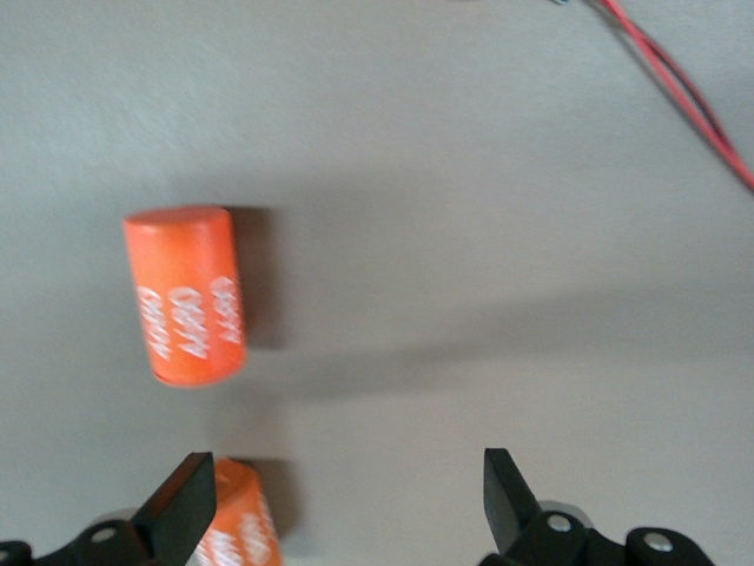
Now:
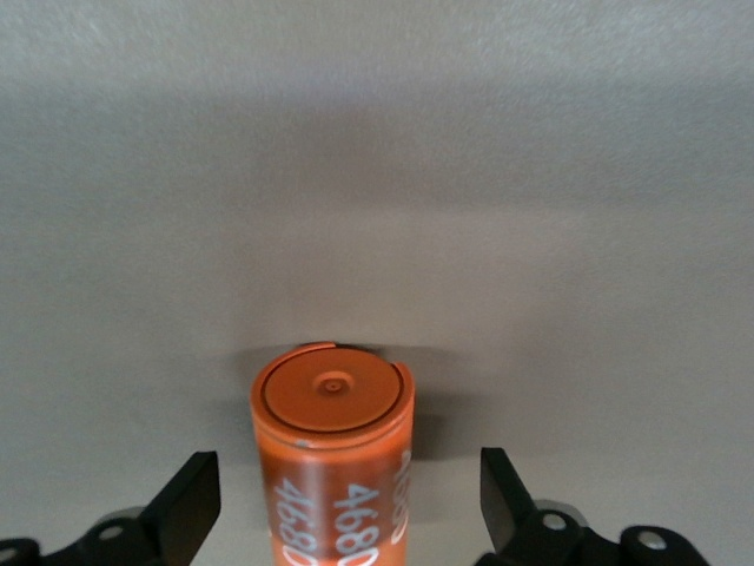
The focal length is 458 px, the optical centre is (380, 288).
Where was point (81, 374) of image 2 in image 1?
[120, 476]
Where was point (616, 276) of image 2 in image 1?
[357, 421]
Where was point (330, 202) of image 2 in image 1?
[210, 397]
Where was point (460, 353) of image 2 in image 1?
[292, 461]
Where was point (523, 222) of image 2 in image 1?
[299, 399]
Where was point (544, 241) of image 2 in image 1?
[313, 407]
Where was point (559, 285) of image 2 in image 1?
[329, 427]
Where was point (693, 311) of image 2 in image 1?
[409, 436]
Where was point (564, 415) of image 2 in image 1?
[363, 493]
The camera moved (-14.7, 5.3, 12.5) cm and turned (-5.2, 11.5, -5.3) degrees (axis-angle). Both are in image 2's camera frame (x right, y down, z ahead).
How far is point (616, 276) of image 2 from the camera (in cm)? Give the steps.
In image 1: (357, 421)
Lens distortion: small
Corrected for the turn = (357, 421) rotated by (5.2, -11.5, 5.3) degrees = (254, 374)
Shift in x = 254 - 616 = -362 px
Pixels from centre = 254 - 380 = -126 px
Depth = (focal length · move right - pixels from centre · move ahead) / shift = (458 · (-14.7) - (-126) · 12.5) / (-362) = (-6732.6 - (-1575)) / (-362) = -5157.6 / (-362) = 14.2 cm
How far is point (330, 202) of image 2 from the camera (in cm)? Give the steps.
In image 1: (210, 397)
Lens distortion: small
Corrected for the turn = (210, 397) rotated by (5.2, -11.5, 5.3) degrees = (91, 341)
Shift in x = 91 - 330 = -239 px
Pixels from centre = 91 - 380 = -289 px
Depth = (focal length · move right - pixels from centre · move ahead) / shift = (458 · (-14.7) - (-289) · 12.5) / (-239) = (-6732.6 - (-3612.5)) / (-239) = -3120.1 / (-239) = 13.1 cm
